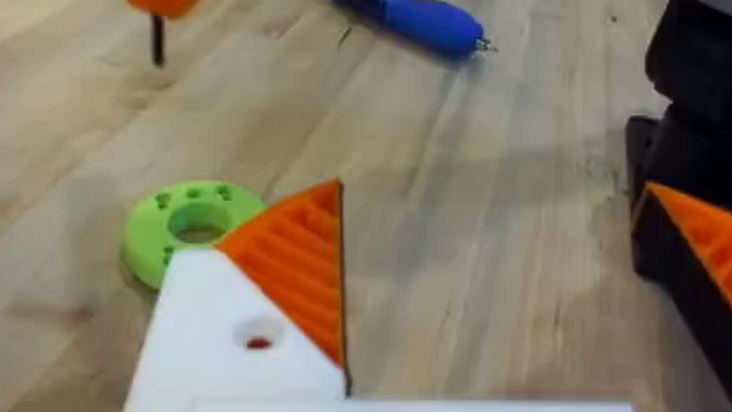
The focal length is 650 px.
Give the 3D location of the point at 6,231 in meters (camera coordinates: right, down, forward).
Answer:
(-0.225, 0.016, 0.398)

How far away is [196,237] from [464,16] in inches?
14.15

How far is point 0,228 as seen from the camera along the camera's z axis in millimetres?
400

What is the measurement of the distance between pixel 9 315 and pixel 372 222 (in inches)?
8.80

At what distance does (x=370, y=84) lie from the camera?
0.589 metres

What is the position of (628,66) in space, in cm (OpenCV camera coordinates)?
(27.0, -14.4, 67.1)

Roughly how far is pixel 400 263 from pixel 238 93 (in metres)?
0.237

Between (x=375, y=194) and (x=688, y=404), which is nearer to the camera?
(x=688, y=404)

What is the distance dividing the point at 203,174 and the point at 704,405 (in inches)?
13.36

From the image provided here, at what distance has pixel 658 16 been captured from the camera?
0.787 metres

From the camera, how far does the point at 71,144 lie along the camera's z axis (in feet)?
1.559

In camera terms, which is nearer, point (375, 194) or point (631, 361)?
point (631, 361)

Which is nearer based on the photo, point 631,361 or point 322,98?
point 631,361

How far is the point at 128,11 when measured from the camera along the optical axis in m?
0.664

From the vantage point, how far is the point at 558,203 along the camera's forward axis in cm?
47.8

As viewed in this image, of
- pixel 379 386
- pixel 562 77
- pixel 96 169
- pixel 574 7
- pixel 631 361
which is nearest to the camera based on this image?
pixel 379 386

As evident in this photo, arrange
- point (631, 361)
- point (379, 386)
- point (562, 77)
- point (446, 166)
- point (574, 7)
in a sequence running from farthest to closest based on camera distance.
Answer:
1. point (574, 7)
2. point (562, 77)
3. point (446, 166)
4. point (631, 361)
5. point (379, 386)

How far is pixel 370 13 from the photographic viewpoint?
2.229 ft

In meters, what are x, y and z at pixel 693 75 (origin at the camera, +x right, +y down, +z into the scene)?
(0.195, -0.078, 0.390)

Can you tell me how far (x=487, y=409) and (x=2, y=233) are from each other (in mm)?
380

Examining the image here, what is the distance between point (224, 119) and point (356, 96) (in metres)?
0.120

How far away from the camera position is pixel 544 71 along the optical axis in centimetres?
64.2

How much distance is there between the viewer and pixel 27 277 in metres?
0.372
